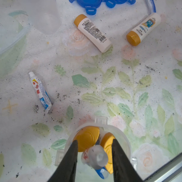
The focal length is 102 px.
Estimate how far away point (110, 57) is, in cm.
29.1
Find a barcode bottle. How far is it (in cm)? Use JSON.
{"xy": [92, 32], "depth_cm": 27.4}
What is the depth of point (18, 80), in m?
0.253
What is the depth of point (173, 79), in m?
0.295
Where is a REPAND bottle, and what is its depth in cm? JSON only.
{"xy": [143, 28], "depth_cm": 29.3}
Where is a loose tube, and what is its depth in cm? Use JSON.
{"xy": [40, 90], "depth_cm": 23.5}
